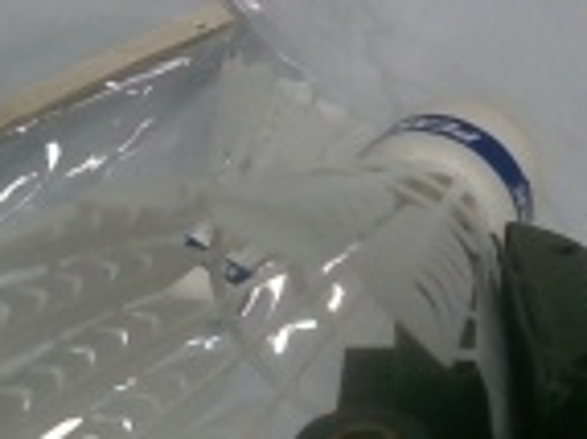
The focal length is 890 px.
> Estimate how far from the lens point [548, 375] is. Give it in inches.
Maybe 3.1 in.
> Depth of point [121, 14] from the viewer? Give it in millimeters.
It's 328 mm away.
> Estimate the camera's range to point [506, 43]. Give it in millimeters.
340 mm.
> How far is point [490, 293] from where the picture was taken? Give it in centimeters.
10.9 cm, roughly.
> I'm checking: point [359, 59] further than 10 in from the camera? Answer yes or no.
Yes
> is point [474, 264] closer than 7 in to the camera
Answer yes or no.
Yes
